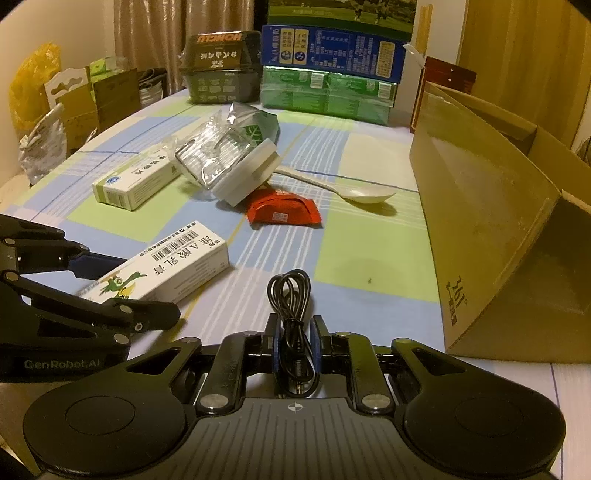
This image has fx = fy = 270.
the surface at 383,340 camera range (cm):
16.7
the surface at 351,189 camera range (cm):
29.1
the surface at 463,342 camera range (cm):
14.4
